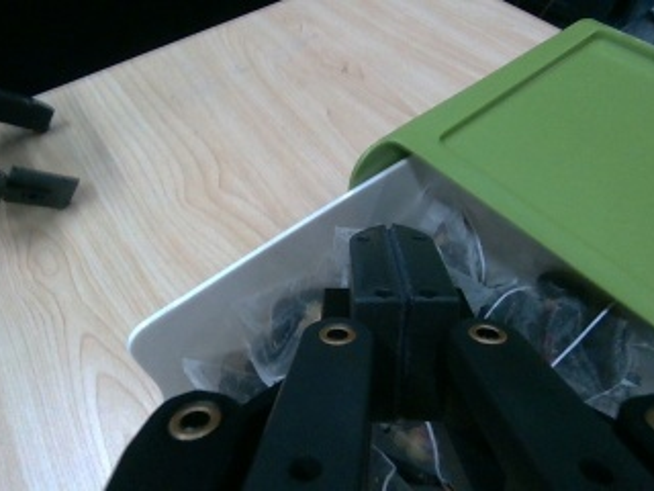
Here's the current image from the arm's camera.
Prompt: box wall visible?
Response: Yes

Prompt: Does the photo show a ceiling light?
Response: No

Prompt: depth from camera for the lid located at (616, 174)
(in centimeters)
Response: 14.3

